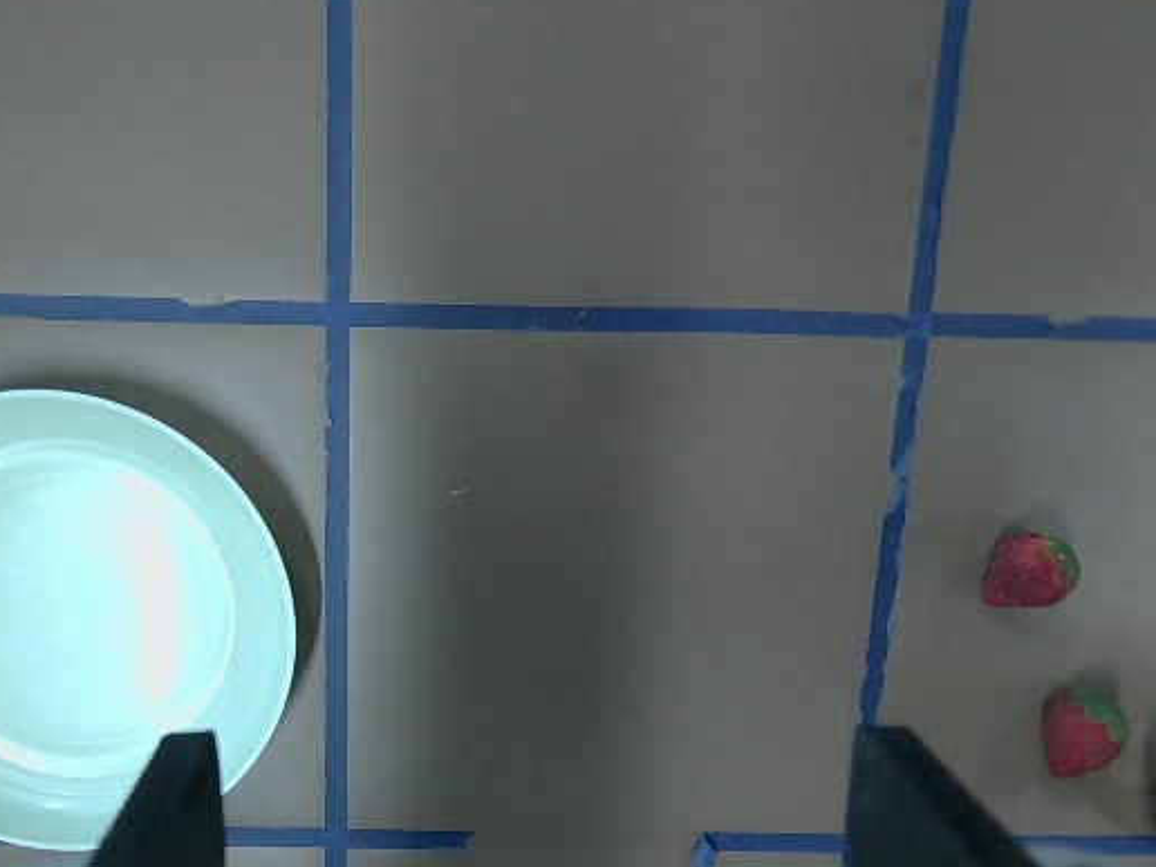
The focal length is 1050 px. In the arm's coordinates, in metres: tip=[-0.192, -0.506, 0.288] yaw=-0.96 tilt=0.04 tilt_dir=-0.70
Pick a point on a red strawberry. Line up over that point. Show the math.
Red strawberry: pixel (1033, 570)
Spot straight below the gripper: (476, 463)
Gap right in the image ≈ 0.226 m
Gap up in the image ≈ -0.045 m
Image right, in the arm's axes = (cos(yaw), sin(yaw)) = (cos(-0.96), sin(-0.96)) = (0.574, -0.819)
Image up, in the arm's axes = (-sin(yaw), cos(yaw)) = (0.819, 0.574)
Move = gap right × image right + gap up × image up = 0.226 × (0.574, -0.819) + (-0.045) × (0.819, 0.574) = (0.093, -0.211) m
Goal = tip + move = (-0.192, -0.506) + (0.093, -0.211) = (-0.099, -0.717) m
Length of the move = √(0.093² + (-0.211)²) = 0.231 m
Lined up to begin with (within 0.02 m)? 0.231 ≥ 0.02, so no
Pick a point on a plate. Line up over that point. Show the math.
Plate: pixel (52, 588)
Spot straight below the gripper: (476, 463)
Gap right in the image ≈ -0.180 m
Gap up in the image ≈ -0.048 m
Image right, in the arm's axes = (cos(yaw), sin(yaw)) = (cos(-0.96), sin(-0.96)) = (0.574, -0.819)
Image up, in the arm's axes = (-sin(yaw), cos(yaw)) = (0.819, 0.574)
Move = gap right × image right + gap up × image up = -0.180 × (0.574, -0.819) + (-0.048) × (0.819, 0.574) = (-0.143, 0.120) m
Goal = tip + move = (-0.192, -0.506) + (-0.143, 0.120) = (-0.335, -0.386) m
Length of the move = √((-0.143)² + 0.120²) = 0.187 m
Lined up to begin with (within 0.02 m)? 0.187 ≥ 0.02, so no
